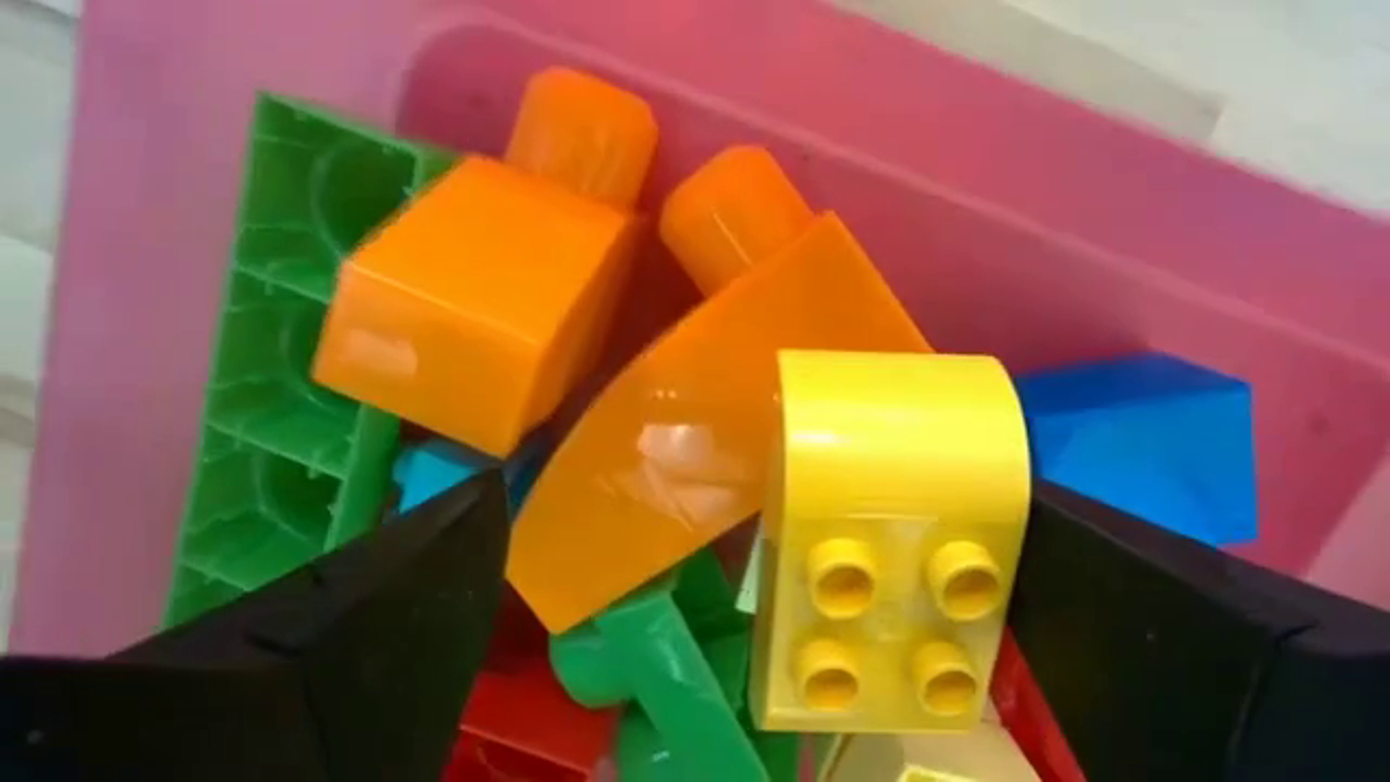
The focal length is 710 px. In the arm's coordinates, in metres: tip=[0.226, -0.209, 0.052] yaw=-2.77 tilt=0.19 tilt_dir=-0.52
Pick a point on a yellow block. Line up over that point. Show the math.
Yellow block: pixel (891, 533)
Going straight down, the gripper lands at: (757, 509)
Error right in the image: about 0.018 m
Error up in the image: about 0.004 m
Image right, in the arm's axes = (cos(yaw), sin(yaw)) = (cos(-2.77), sin(-2.77)) = (-0.932, -0.363)
Image up, in the arm's axes = (-sin(yaw), cos(yaw)) = (0.363, -0.932)
Move = error right * image right + error up * image up = 0.018 * (-0.932, -0.363) + 0.004 * (0.363, -0.932) = (-0.015, -0.010) m
Goal = tip + move = (0.226, -0.209) + (-0.015, -0.010) = (0.211, -0.219) m
Length of the move = sqrt((-0.015)^2 + (-0.010)^2) = 0.018 m
Lined up already (within 0.02 m)? 0.018 < 0.02, so yes
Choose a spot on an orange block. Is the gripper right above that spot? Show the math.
Orange block: pixel (489, 283)
Going straight down, the gripper lands at: (757, 509)
Error right in the image: about -0.040 m
Error up in the image: about 0.035 m
Image right, in the arm's axes = (cos(yaw), sin(yaw)) = (cos(-2.77), sin(-2.77)) = (-0.932, -0.363)
Image up, in the arm's axes = (-sin(yaw), cos(yaw)) = (0.363, -0.932)
Move = error right * image right + error up * image up = -0.040 * (-0.932, -0.363) + 0.035 * (0.363, -0.932) = (0.050, -0.018) m
Goal = tip + move = (0.226, -0.209) + (0.050, -0.018) = (0.276, -0.227) m
Length of the move = sqrt(0.050^2 + (-0.018)^2) = 0.053 m
Lined up (within 0.02 m)? 0.053 >= 0.02, so no
